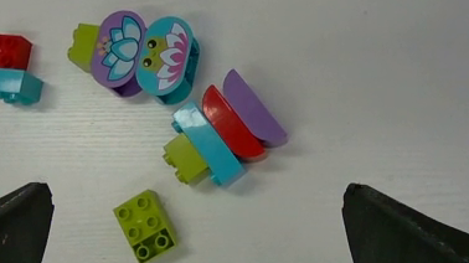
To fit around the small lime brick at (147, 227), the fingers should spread 0.033 metres.
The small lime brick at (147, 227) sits 0.357 metres from the camera.
